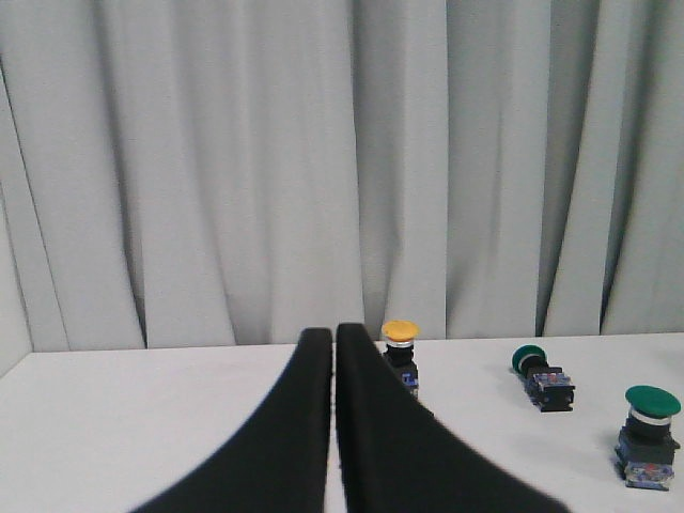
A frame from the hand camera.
Please tell me the depth of the spot at (100, 462) as seen from the camera.

18.5 in.

Locate the upright yellow-capped push-button with one point.

(400, 332)

